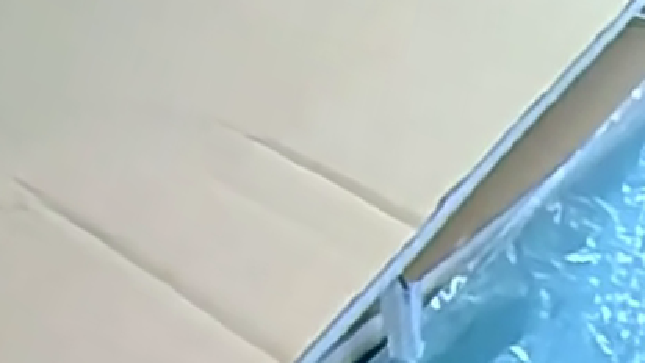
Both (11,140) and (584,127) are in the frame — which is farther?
(584,127)

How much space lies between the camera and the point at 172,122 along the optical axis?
370mm

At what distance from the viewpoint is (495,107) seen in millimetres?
351

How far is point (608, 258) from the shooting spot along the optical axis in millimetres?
368

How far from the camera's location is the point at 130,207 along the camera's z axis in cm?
33.9

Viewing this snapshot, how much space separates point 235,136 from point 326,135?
0.030 meters

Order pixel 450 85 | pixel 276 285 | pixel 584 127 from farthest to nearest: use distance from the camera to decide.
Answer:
pixel 584 127
pixel 450 85
pixel 276 285

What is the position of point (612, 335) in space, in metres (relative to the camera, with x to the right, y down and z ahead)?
(0.091, 0.048, 0.351)

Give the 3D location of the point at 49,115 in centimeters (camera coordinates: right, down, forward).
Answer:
(-9.2, -2.2, 37.2)

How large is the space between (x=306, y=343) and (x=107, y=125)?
116 millimetres

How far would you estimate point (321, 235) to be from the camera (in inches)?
12.63

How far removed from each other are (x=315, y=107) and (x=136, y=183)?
0.063 metres

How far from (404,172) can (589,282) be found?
7.5 cm

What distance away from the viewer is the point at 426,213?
0.325 meters

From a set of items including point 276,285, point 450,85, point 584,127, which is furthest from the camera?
point 584,127

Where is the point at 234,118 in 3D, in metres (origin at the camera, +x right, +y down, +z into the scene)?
(-0.029, -0.021, 0.366)

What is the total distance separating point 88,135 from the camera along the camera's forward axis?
1.195 feet

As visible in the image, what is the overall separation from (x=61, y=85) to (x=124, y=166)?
0.161 feet

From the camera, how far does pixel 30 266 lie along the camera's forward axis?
0.324 meters

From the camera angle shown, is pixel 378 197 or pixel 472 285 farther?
pixel 472 285

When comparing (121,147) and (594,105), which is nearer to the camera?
(121,147)

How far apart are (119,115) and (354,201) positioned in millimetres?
93

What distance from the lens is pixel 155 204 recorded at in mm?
339
